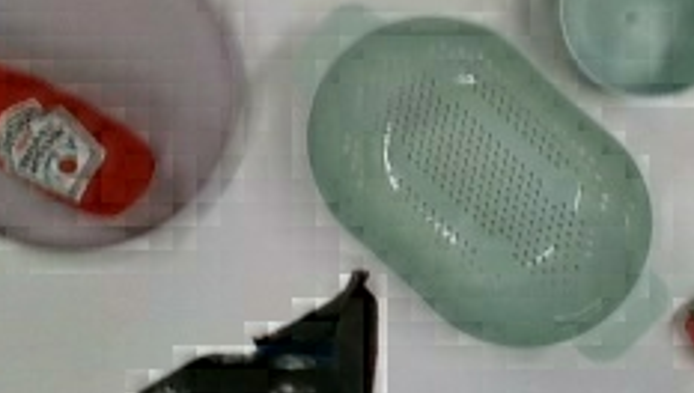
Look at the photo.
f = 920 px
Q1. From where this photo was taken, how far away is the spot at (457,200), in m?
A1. about 0.599 meters

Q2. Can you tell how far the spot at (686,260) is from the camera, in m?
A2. about 0.655 meters

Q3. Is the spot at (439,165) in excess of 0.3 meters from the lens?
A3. yes

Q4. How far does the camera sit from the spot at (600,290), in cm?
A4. about 60.1 centimeters

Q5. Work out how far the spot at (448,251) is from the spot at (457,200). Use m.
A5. about 0.034 meters

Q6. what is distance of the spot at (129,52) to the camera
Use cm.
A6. about 64.4 centimeters

